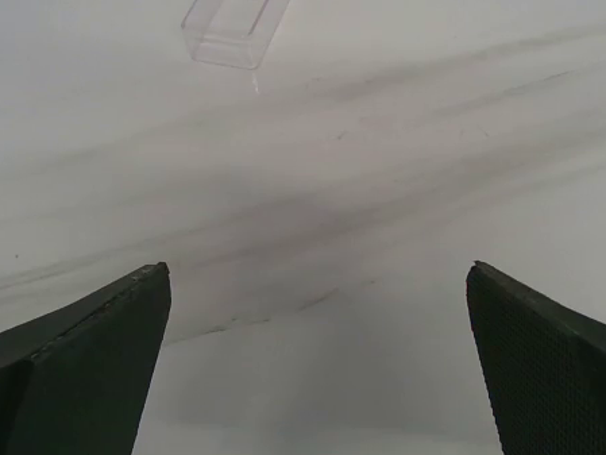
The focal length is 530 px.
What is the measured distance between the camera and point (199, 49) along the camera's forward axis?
279mm

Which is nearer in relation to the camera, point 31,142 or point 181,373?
point 181,373

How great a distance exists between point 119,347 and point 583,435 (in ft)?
0.293

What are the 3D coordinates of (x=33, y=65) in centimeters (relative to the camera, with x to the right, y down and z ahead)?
(-14.6, -8.8, 28.4)

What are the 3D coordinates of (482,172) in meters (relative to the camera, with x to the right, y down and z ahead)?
(0.079, -0.024, 0.230)

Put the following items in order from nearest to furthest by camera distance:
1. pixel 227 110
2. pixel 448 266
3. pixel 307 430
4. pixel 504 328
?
pixel 504 328
pixel 307 430
pixel 448 266
pixel 227 110

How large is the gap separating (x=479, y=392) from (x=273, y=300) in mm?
84

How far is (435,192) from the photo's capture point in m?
0.227

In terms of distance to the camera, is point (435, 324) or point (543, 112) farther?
point (543, 112)

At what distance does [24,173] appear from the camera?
0.252 m

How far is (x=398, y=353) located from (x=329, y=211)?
0.066 m

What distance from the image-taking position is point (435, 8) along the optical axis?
278 millimetres

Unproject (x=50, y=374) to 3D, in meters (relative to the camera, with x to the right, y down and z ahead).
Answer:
(-0.040, 0.023, 0.085)

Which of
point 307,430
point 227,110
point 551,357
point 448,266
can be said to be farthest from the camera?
point 227,110

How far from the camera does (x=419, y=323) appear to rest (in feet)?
0.663

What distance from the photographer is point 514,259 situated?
21.0 cm

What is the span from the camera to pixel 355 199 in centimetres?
22.9

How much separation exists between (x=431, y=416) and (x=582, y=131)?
14.6cm

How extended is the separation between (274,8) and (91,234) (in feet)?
0.510

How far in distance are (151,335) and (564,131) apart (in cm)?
20.1

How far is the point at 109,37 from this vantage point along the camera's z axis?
0.949ft

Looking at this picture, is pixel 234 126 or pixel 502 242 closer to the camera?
pixel 502 242

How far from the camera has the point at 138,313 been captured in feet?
0.410
